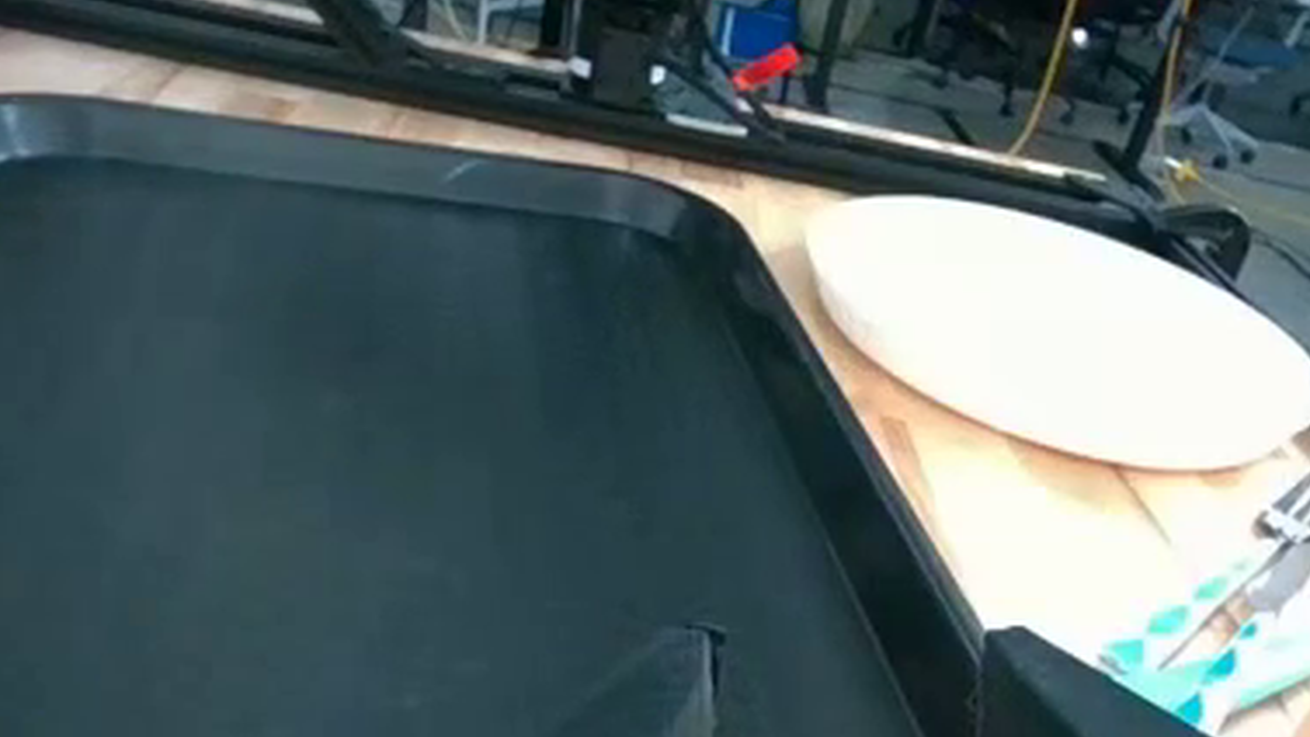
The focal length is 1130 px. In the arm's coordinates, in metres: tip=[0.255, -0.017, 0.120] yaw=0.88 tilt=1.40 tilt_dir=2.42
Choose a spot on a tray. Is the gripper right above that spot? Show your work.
Tray: at (251, 471)
Going straight down, the gripper lands: below the image
Offset right in the image ≈ -0.145 m
Offset up in the image ≈ 0.210 m
Image right, in the arm's axes = (cos(yaw), sin(yaw)) = (cos(0.88), sin(0.88)) = (0.637, 0.771)
Image up, in the arm's axes = (-sin(yaw), cos(yaw)) = (-0.771, 0.637)
Move = offset right · image right + offset up · image up = -0.145 · (0.637, 0.771) + 0.210 · (-0.771, 0.637) = (-0.254, 0.022) m
Goal = tip + move = (0.255, -0.017) + (-0.254, 0.022) = (0.001, 0.005) m
Distance to move = √((-0.254)² + 0.022²) = 0.255 m
Lined up (within 0.02 m)? 0.255 ≥ 0.02, so no
